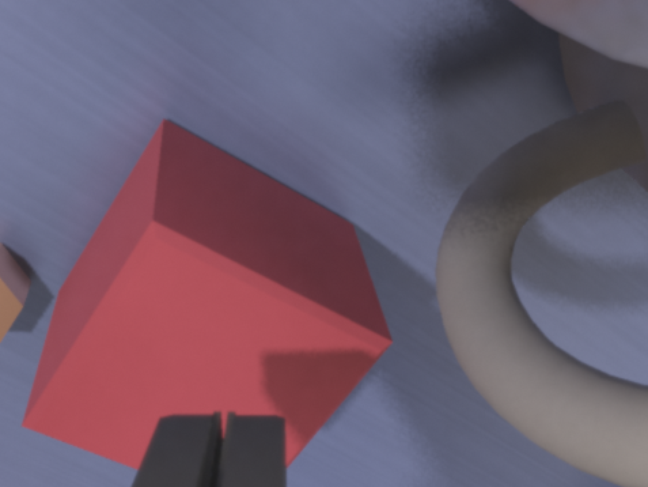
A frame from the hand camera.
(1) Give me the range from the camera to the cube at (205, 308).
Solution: approx. 11.0 cm
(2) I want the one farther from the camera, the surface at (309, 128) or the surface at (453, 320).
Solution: the surface at (309, 128)
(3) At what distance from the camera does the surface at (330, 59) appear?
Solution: approx. 13.6 cm
